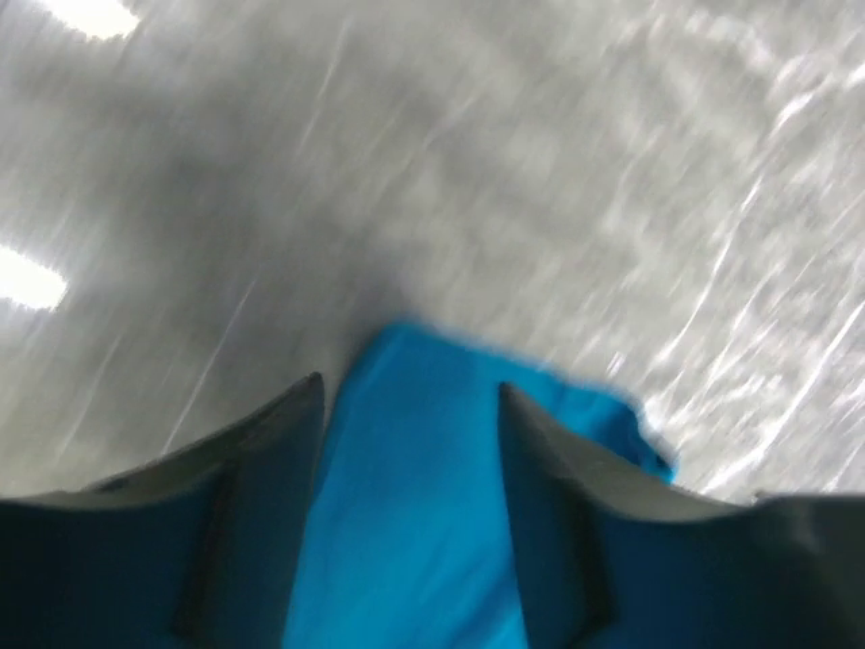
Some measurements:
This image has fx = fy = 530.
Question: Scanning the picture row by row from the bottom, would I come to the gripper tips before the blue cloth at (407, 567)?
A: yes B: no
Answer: B: no

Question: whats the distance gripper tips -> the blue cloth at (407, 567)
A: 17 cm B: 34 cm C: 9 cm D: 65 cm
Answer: C: 9 cm

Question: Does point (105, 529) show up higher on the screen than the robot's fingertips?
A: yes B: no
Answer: B: no

